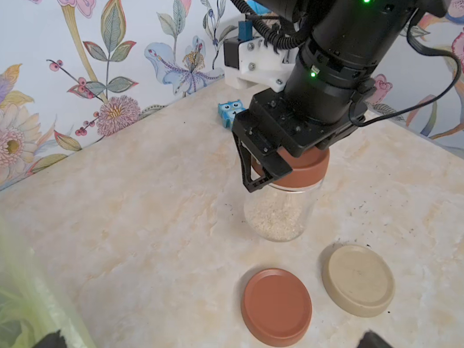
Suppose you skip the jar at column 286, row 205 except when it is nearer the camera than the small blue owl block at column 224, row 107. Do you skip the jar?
no
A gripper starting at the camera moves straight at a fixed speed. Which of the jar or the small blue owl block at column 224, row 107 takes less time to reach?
the jar
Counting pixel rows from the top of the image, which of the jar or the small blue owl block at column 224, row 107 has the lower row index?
the small blue owl block
